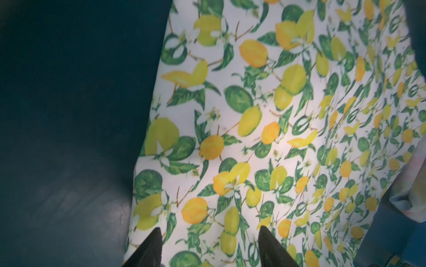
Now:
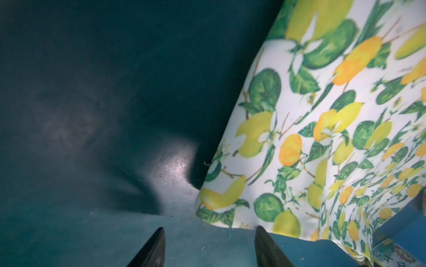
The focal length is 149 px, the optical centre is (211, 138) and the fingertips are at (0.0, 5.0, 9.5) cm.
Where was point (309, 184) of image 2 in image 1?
[220, 233]
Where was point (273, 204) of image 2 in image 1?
[191, 260]
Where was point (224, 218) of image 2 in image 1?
out of view
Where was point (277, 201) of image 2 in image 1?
[194, 256]
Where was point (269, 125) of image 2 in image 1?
[160, 201]
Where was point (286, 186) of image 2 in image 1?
[200, 240]
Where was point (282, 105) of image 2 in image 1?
[168, 184]
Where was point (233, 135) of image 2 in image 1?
[132, 216]
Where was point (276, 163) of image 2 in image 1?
[182, 224]
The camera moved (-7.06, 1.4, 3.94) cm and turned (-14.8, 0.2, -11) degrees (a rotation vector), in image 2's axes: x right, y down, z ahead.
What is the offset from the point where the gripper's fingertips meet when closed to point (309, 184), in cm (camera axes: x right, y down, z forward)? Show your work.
Same point in image 1: (220, 233)
Lens distortion: small
Without the rotation = (220, 233) rotated by (14.8, -0.2, 11) degrees = (206, 186)
Parallax in x = 206 - 309 = -103 px
Pixels from centre = 206 - 211 = -5 px
Depth = (focal length × move right - pixels from centre × move ahead) / parallax = (149 × (-7.06) - (-5) × 3.94) / (-103) = (-1051.94 - (-19.7)) / (-103) = -1032.24 / (-103) = 10.0 cm
Right of the camera ≈ 6.6 cm
Down from the camera ≈ 2.9 cm
From the fingertips = (right, down, depth) - fingertips = (6.6, 2.9, 10.0) - (0.0, 5.0, 9.5) = (6.6, -2.1, 0.5) cm
Between the fingers? no
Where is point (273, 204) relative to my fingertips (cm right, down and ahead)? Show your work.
Same point in image 1: (191, 260)
Lens distortion: small
Without the rotation = (191, 260) rotated by (14.8, -0.2, 11) degrees = (177, 201)
Parallax in x = 177 - 273 = -96 px
Pixels from centre = 177 - 211 = -34 px
Depth = (focal length × move right - pixels from centre × move ahead) / parallax = (149 × (-7.06) - (-34) × 3.94) / (-96) = (-1051.94 - (-133.96)) / (-96) = -917.98 / (-96) = 9.6 cm
Right of the camera ≈ 4.0 cm
Down from the camera ≈ 3.9 cm
From the fingertips = (right, down, depth) - fingertips = (4.0, 3.9, 9.6) - (0.0, 5.0, 9.5) = (4.0, -1.1, 0.1) cm
Between the fingers? maybe
